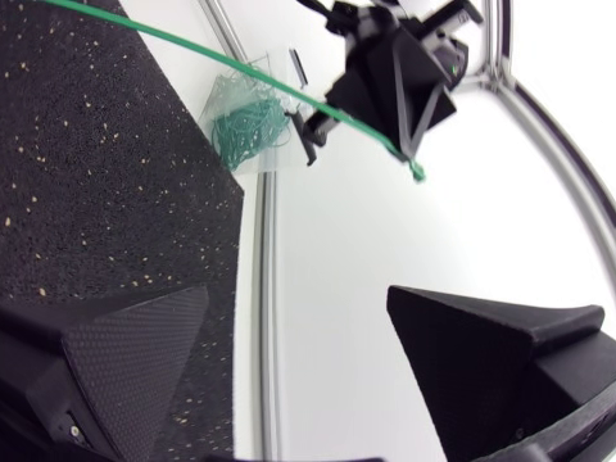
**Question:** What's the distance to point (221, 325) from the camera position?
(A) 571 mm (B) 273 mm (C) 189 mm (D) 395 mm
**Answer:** (D) 395 mm

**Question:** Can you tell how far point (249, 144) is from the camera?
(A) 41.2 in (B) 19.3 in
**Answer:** (B) 19.3 in

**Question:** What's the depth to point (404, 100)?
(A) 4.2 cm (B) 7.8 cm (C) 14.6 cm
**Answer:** (C) 14.6 cm

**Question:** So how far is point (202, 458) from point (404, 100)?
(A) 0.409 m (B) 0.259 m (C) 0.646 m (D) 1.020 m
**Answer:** (A) 0.409 m

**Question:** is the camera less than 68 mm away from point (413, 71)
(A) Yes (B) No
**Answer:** (B) No

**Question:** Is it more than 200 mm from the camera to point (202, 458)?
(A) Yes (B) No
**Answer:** (A) Yes

